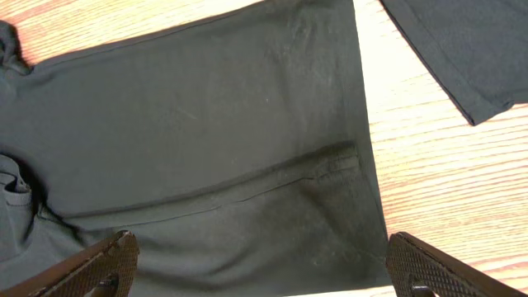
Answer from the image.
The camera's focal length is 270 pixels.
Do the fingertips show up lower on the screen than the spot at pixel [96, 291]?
No.
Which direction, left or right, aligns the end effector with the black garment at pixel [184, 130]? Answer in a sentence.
To center on the black garment at pixel [184, 130], the arm must translate left.
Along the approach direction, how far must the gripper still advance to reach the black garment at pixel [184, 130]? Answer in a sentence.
Moving straight along its axis, the tool tip reaches the level of the black garment at pixel [184, 130] after 20.4 centimetres.
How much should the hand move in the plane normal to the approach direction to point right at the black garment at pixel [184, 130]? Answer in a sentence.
The in-plane displacement from the gripper axis to the black garment at pixel [184, 130] amounts to 8.6 centimetres left and 3.5 centimetres down.
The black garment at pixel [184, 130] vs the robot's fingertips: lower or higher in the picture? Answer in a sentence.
The black garment at pixel [184, 130] is higher in the picture.
